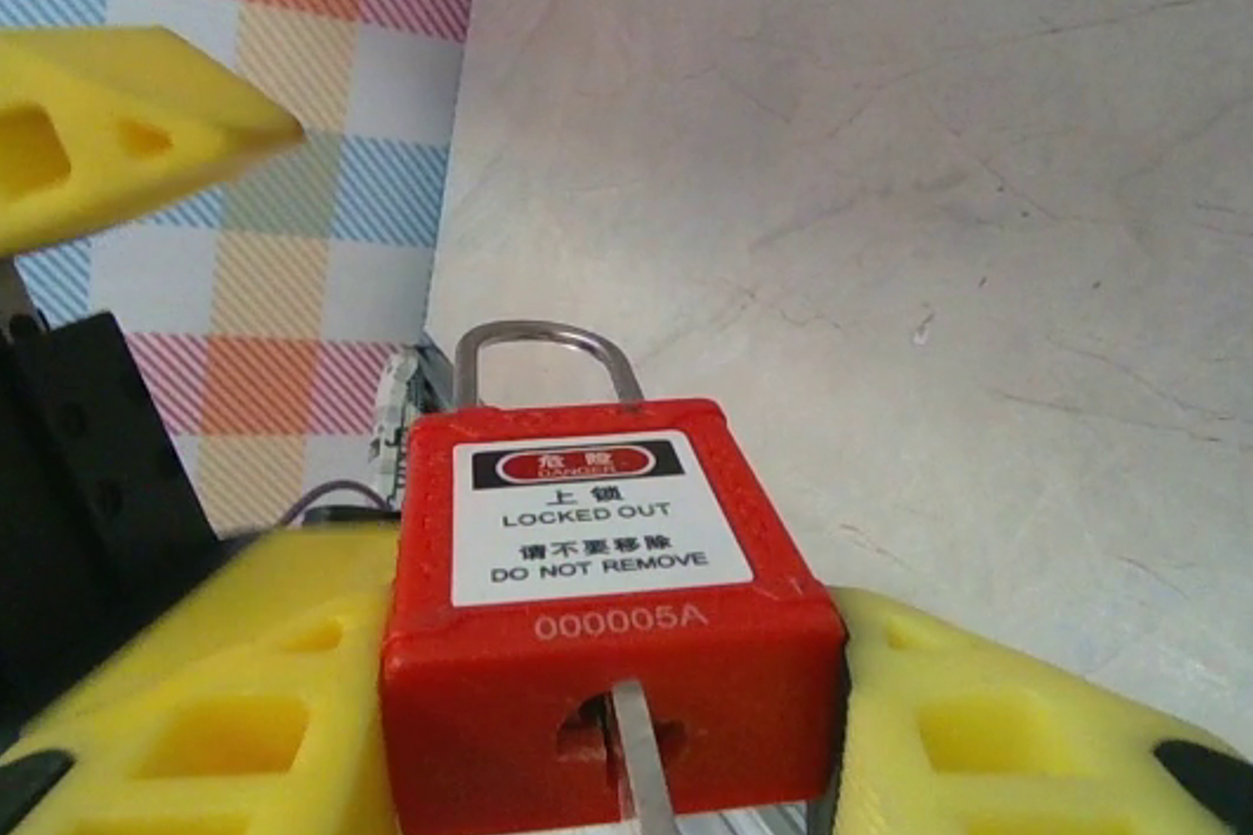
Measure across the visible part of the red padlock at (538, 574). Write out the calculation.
True span ≈ 3.6 cm
Opposite edges: (394, 590), (793, 546)
Apparent span = √((793 − 394)² + (590 − 546)²) = 401 px
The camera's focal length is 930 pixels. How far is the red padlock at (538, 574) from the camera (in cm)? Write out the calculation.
Depth = focal length × true span ÷ apparent span = 930 × 3.6 ÷ 401 = 8.3 cm
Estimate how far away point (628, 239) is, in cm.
45.6
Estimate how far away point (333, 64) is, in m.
0.722
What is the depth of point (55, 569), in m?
0.158
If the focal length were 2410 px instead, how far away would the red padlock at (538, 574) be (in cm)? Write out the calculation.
Depth = focal length × true span ÷ apparent span = 2410 × 3.6 ÷ 401 = 21.6 cm
